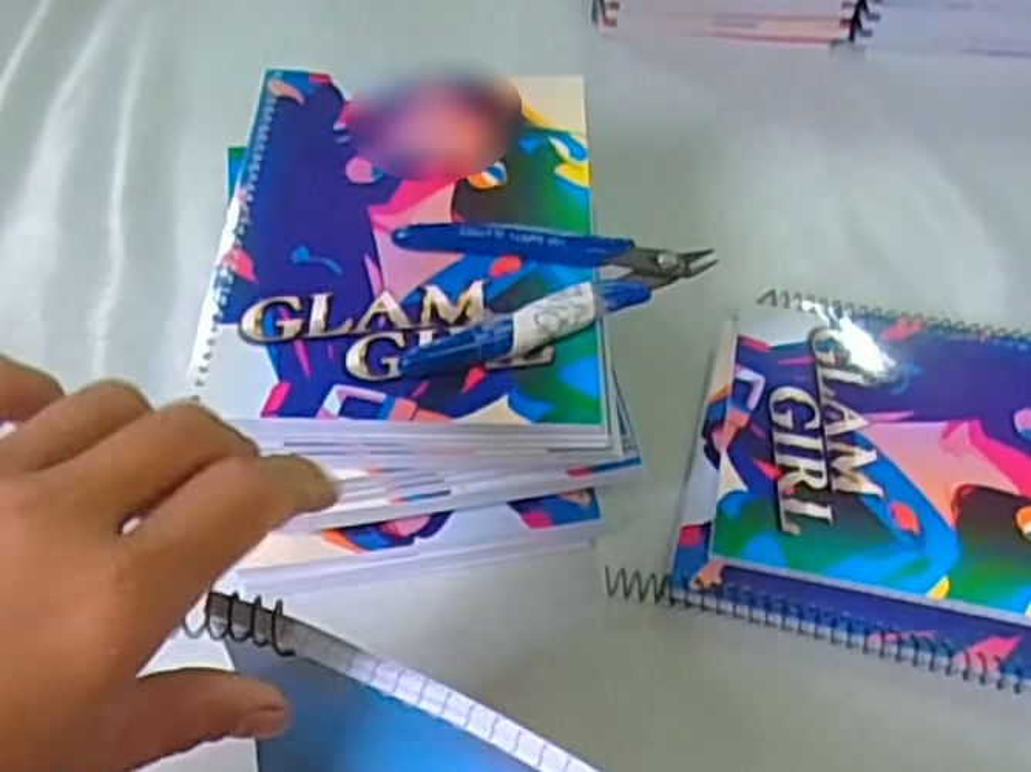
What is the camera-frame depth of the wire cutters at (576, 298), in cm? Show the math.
Opposite edges: (400, 373), (714, 252)
Physical span across the view ~ 12.6 cm
Span in the image = sqrt((714 - 400)**2 + (373 - 252)**2) = 337 px
Focal length ~ 1040 px
Distance from the camera = focal length * physical span / span in the image = 1040 * 12.6 / 337 = 38.9 cm
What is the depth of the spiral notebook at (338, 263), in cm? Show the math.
Opposite edges: (197, 332), (604, 334)
Physical span across the view ~ 16.2 cm
Span in the image = sqrt((604 - 197)**2 + (334 - 332)**2) = 407 px
Distance from the camera = focal length * physical span / span in the image = 1040 * 16.2 / 407 = 41.4 cm
